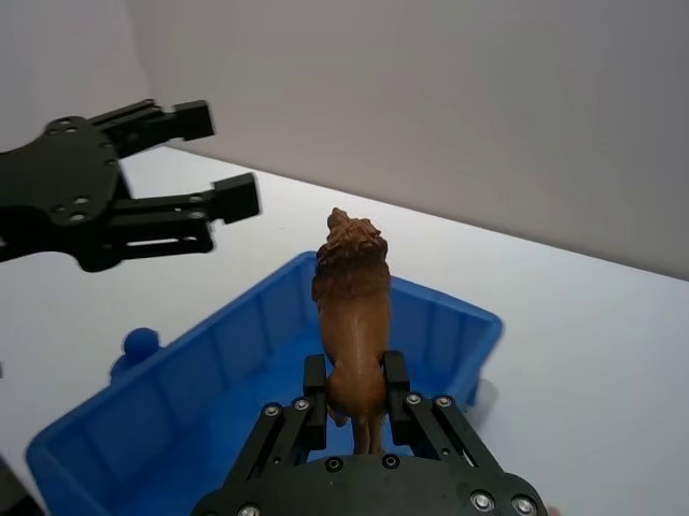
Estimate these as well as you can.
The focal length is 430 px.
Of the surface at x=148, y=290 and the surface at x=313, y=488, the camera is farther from the surface at x=148, y=290.
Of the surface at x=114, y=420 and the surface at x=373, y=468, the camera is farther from the surface at x=114, y=420.
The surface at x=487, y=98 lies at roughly 46.2 centimeters from the camera.
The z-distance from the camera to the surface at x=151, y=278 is 47.3 centimeters.
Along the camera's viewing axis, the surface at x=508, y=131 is 46.7 centimeters out.
